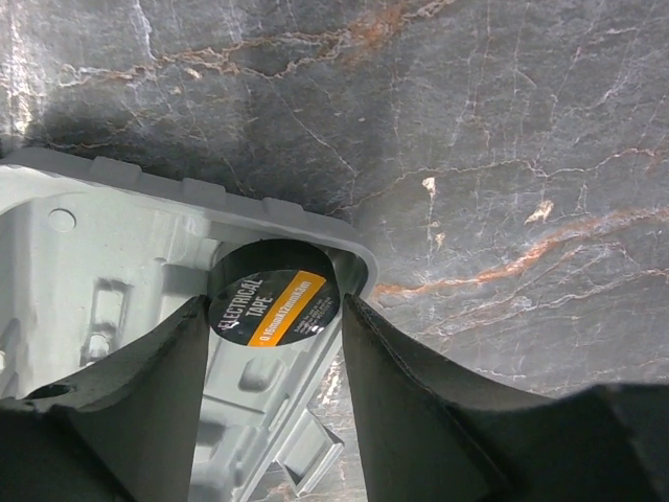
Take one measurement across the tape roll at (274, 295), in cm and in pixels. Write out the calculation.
Real span ≈ 4.1 cm
Edge pixels: (209, 293), (339, 293)
Span in pixels = 339 - 209 = 130 px
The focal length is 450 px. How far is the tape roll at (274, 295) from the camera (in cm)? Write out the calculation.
Distance from the camera = focal length × real span / span in pixels = 450 × 4.1 / 130 = 14.2 cm
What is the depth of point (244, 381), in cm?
19.7
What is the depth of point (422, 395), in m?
0.07
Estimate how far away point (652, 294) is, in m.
0.20
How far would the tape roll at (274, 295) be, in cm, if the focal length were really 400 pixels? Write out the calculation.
Distance from the camera = focal length × real span / span in pixels = 400 × 4.1 / 130 = 12.6 cm
